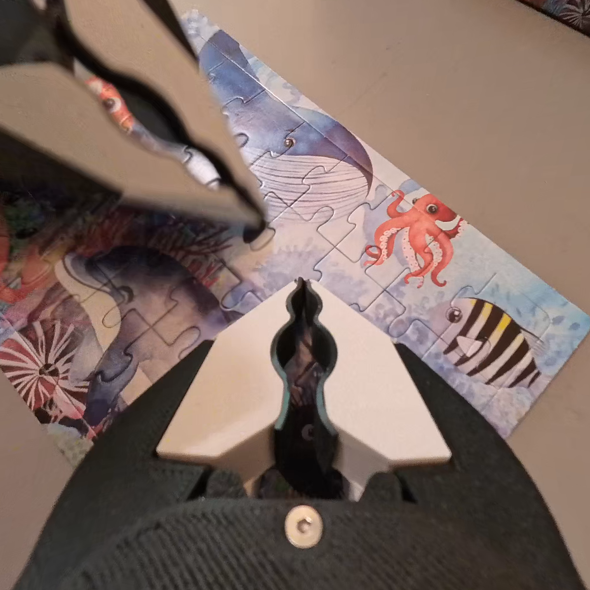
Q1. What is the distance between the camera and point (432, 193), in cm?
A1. Depth: 17.3 centimeters.

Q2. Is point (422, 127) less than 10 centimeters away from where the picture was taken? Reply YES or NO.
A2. NO

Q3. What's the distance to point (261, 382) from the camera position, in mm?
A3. That's 80 millimeters.

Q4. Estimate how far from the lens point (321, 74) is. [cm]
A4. It's 20.2 centimeters away.

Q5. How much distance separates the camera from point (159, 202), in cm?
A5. That's 12.9 centimeters.

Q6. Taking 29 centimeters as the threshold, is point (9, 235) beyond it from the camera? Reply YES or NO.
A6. NO

